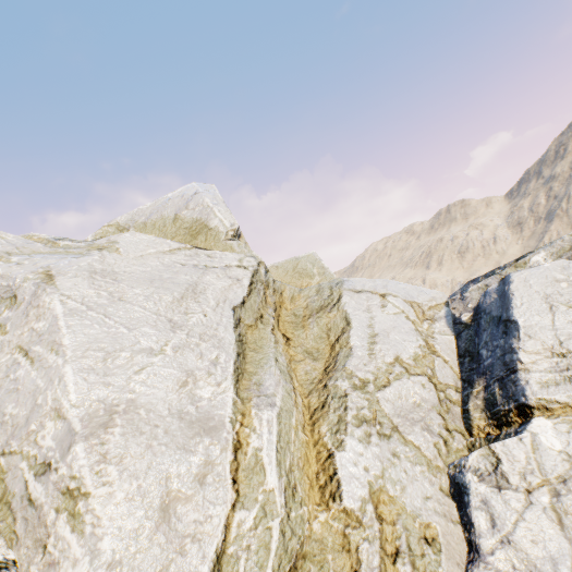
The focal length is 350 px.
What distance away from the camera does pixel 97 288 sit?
20.7 feet

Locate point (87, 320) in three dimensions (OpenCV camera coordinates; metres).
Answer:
(-3.17, 0.57, 5.66)

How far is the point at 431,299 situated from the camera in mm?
9666

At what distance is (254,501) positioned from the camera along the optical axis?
434 cm

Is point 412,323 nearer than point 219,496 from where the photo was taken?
No

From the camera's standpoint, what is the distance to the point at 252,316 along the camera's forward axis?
300 inches

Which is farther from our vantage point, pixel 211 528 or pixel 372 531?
pixel 372 531

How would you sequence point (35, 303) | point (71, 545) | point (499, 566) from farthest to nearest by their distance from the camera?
point (35, 303) > point (499, 566) > point (71, 545)

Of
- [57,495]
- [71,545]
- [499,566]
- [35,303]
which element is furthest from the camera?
[35,303]

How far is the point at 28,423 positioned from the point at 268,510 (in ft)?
11.0

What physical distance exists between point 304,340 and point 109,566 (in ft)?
17.9

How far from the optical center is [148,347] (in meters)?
5.62

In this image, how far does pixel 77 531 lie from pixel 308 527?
9.14ft

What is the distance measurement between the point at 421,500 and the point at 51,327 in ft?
20.4

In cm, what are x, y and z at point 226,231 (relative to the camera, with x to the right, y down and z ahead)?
(-159, -143, 933)

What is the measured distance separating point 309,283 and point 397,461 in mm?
9832

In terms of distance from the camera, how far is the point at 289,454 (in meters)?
5.19

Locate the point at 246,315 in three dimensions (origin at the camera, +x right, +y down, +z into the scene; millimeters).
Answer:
(-827, 637, 7405)

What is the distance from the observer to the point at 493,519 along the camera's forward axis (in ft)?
15.2

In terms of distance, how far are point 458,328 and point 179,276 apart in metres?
6.85

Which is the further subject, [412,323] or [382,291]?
[382,291]

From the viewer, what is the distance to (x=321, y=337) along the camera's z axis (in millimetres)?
8170

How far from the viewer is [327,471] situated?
5325 mm
